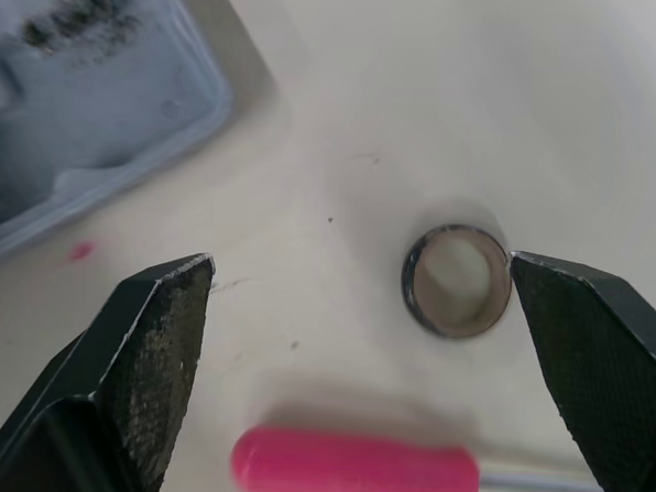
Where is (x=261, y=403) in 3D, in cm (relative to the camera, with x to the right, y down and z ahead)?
(-2.5, 5.9, 16.3)

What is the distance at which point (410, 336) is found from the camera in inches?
6.64

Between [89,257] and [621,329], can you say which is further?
[89,257]

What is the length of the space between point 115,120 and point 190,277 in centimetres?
10.0

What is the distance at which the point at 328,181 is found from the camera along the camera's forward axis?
0.552ft

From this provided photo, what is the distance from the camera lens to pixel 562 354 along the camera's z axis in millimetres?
80

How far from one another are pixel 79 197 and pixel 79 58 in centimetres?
5.1

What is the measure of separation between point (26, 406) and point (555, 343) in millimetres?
87

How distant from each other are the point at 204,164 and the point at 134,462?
117mm

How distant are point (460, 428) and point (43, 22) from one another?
0.216 m

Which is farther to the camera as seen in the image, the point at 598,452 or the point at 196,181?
the point at 196,181

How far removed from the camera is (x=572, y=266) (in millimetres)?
85

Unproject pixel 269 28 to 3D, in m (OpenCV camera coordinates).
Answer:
(-0.023, -0.084, 0.163)

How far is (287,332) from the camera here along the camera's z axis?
0.165 meters

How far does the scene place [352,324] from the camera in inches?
6.59

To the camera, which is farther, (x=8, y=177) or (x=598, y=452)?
(x=8, y=177)

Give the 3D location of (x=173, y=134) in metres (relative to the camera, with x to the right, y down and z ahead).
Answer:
(-0.057, -0.041, 0.156)

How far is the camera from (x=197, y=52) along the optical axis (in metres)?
0.156

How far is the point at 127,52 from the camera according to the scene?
0.506 ft

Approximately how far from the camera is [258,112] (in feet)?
0.531
